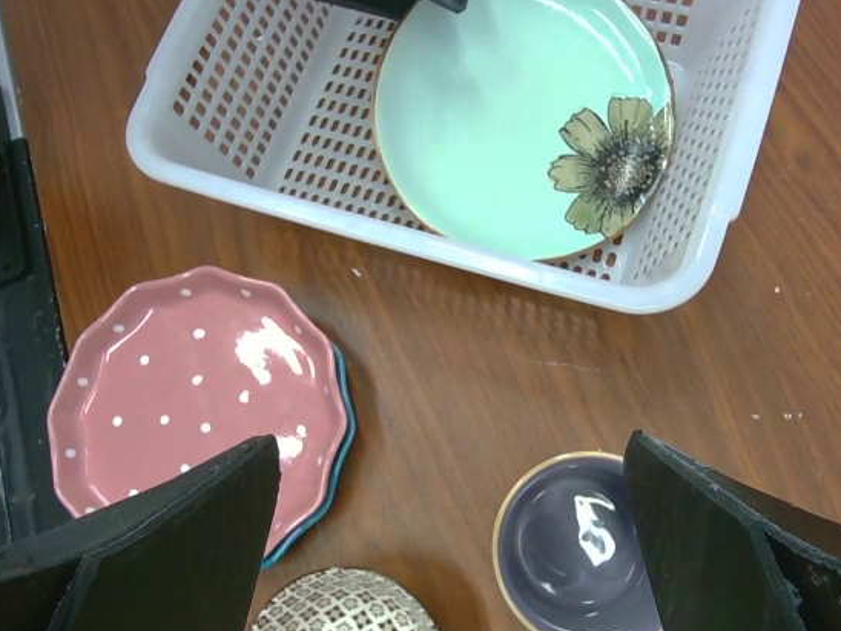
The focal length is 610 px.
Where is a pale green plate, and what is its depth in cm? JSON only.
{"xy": [507, 151], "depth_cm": 40.9}
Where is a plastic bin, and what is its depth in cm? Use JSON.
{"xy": [250, 115], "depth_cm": 42.9}
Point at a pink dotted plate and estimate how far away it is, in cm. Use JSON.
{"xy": [203, 361], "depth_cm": 39.9}
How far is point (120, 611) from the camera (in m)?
0.080
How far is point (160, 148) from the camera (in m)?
0.363
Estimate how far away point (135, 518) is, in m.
0.092
